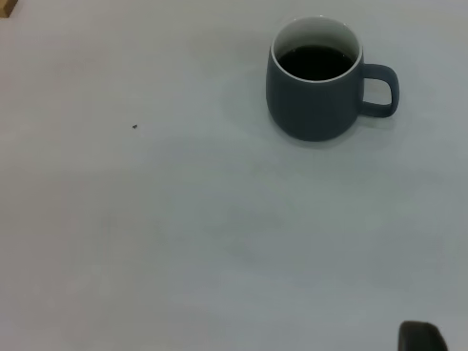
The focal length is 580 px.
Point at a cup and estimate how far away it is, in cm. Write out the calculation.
Pixel: (319, 94)
Edges: (303, 18), (347, 130)
Size in the image = sqrt((347 - 303)**2 + (130 - 18)**2) = 120 px
Real size ~ 11.2 cm
Depth = focal length * real size / size in the image = 580 * 11.2 / 120 = 54.1 cm
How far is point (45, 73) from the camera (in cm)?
60.1
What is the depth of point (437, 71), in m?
0.625
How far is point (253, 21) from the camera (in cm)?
65.1
